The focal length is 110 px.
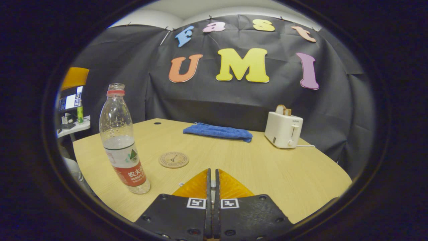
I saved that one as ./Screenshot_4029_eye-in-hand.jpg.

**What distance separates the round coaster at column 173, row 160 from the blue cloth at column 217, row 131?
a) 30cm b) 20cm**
a) 30cm

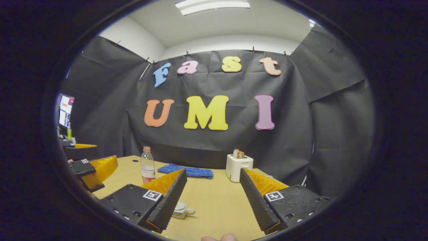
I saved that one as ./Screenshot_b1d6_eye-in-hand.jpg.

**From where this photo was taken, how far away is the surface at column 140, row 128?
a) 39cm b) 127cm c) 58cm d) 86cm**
d) 86cm

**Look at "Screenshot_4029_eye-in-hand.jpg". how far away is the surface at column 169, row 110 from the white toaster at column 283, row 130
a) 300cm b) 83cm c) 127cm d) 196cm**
b) 83cm

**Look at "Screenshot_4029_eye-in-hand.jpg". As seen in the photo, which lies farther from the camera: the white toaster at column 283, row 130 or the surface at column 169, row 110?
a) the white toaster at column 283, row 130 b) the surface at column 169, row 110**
b) the surface at column 169, row 110

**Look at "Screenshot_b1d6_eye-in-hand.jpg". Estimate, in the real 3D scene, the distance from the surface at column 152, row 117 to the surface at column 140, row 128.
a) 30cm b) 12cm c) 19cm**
c) 19cm

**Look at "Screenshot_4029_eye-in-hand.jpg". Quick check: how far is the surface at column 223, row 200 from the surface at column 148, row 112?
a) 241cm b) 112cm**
b) 112cm

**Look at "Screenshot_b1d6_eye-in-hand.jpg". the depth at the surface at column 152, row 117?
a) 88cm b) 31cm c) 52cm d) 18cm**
a) 88cm

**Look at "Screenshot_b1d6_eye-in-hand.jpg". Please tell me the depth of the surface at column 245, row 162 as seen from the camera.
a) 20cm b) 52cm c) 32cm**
b) 52cm

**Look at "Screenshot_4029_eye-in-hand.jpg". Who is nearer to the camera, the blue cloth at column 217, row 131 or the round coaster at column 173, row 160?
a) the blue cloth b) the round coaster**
b) the round coaster

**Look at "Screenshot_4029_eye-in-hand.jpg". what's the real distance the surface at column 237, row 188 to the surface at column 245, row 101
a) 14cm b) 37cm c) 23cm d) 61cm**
d) 61cm

